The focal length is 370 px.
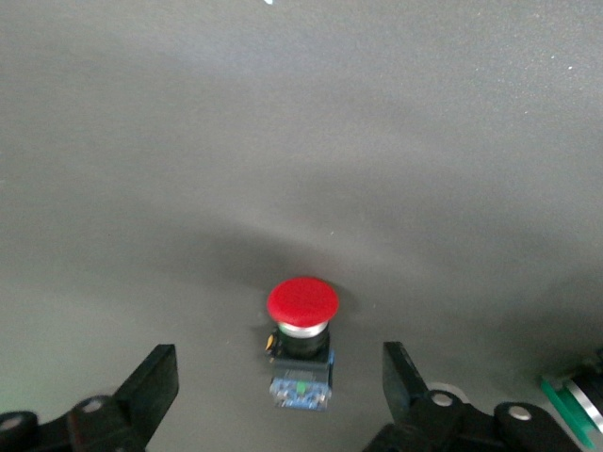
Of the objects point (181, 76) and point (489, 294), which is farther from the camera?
point (489, 294)

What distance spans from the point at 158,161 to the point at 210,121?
3.8 cm

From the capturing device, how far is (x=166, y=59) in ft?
0.579

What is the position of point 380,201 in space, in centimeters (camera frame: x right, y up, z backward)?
(4.0, 1.5, -19.3)

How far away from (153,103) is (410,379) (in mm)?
173

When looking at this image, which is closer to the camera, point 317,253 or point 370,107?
point 370,107

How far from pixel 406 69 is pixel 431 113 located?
2.3cm

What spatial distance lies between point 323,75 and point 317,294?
11.2 cm

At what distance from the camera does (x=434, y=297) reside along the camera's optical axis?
0.695ft

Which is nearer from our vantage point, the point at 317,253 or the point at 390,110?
the point at 390,110

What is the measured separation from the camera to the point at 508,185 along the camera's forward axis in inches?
7.15

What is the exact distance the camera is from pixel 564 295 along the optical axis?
202 mm

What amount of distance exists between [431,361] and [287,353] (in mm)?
94

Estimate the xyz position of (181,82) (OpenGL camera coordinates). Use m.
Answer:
(-0.061, 0.073, -0.180)

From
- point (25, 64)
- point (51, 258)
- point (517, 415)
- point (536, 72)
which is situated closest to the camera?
point (517, 415)

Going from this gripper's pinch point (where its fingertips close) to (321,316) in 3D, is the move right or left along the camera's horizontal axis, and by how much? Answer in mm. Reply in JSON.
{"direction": "right", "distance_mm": 19}

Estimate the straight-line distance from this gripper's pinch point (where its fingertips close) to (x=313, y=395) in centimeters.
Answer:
6.2

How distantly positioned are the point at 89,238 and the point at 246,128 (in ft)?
0.407

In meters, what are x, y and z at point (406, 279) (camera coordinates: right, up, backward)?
(0.058, -0.028, -0.209)

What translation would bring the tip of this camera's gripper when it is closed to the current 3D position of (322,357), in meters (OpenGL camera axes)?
(0.021, -0.010, -0.042)

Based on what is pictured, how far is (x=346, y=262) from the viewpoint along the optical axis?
0.687 feet

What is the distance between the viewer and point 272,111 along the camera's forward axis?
0.180 metres

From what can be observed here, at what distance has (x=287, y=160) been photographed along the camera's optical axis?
0.622ft

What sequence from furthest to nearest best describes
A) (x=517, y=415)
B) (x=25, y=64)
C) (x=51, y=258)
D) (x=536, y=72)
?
(x=51, y=258) > (x=25, y=64) > (x=536, y=72) > (x=517, y=415)

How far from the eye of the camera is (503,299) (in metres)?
0.207

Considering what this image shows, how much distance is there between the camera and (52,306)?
0.250 metres

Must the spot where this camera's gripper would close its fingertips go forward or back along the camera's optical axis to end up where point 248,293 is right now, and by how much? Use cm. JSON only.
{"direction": "forward", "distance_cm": 6.2}
